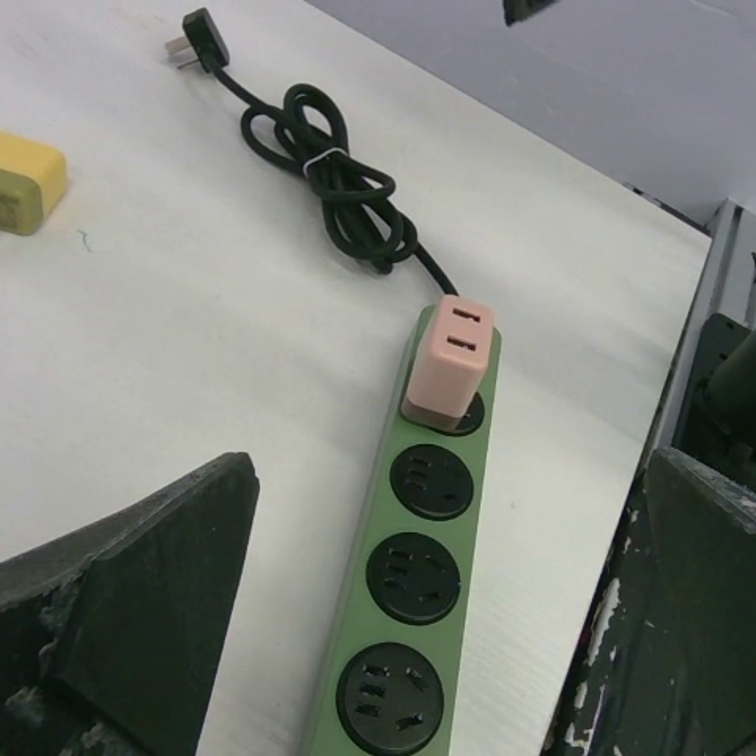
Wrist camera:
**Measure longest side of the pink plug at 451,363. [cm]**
That's around 5.7 centimeters.

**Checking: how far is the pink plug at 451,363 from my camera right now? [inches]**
Maybe 10.8 inches.

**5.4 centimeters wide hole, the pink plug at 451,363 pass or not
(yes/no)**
yes

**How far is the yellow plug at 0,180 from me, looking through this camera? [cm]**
Roughly 31.7 centimeters from the viewpoint.

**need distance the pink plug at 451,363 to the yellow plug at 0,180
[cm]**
It's about 23.3 centimeters.

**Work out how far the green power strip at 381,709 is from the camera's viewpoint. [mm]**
The green power strip at 381,709 sits about 222 millimeters away.

